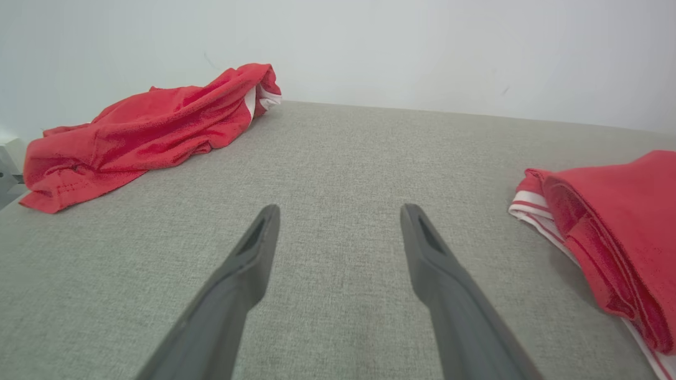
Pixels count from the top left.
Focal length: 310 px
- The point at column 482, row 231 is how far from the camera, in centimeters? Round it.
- 22 centimeters
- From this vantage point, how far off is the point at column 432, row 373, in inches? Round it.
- 6 inches
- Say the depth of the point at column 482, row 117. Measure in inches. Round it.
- 17 inches
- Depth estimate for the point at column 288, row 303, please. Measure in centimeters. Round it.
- 18 centimeters
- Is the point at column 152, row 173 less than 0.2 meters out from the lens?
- no
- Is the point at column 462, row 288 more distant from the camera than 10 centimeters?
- no
